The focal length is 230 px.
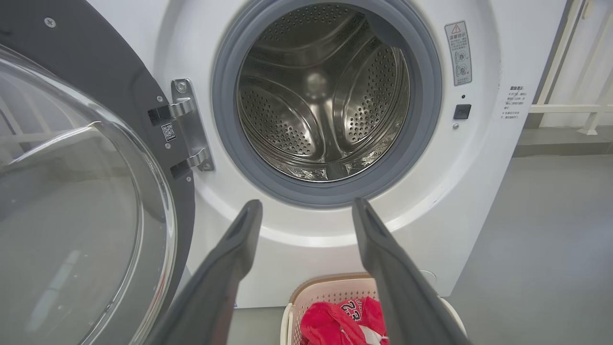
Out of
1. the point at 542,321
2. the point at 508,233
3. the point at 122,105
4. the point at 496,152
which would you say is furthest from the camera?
the point at 508,233

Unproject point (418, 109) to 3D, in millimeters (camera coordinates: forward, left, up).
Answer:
(360, -172, 115)

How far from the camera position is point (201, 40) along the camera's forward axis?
30.3 cm

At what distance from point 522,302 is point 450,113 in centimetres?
59.1

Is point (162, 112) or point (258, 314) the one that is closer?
point (162, 112)

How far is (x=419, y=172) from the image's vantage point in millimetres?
407

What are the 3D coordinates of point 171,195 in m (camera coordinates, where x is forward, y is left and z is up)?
(0.267, 0.158, -0.015)

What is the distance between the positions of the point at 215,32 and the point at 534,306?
3.027ft

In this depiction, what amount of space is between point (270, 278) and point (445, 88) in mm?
494

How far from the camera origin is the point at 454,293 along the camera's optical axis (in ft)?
1.988

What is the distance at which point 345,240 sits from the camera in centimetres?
48.4

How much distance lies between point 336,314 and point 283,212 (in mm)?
207

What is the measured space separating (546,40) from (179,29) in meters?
0.470

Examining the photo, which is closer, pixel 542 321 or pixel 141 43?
pixel 141 43

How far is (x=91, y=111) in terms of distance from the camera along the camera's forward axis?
17.3 centimetres

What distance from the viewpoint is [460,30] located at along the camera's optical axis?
0.293 meters

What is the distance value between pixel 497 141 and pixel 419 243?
0.232 meters

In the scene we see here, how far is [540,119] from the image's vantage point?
1176 mm

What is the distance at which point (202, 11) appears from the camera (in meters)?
0.288

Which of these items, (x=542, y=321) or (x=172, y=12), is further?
(x=542, y=321)

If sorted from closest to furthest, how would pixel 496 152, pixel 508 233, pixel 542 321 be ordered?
pixel 496 152 → pixel 542 321 → pixel 508 233

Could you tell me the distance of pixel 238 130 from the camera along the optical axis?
0.367 meters

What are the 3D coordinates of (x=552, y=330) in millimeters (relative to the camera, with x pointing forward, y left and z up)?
(519, -590, -356)
